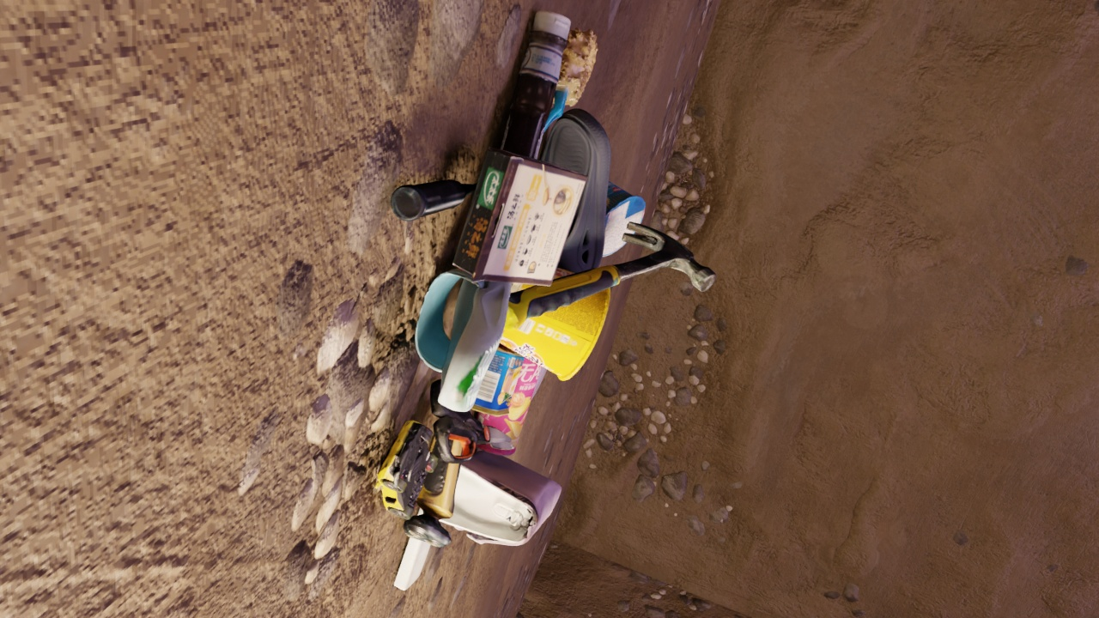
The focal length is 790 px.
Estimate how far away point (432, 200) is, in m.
0.654
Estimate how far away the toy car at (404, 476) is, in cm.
78.5
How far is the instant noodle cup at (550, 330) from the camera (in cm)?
97.5
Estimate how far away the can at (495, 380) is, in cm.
101.9
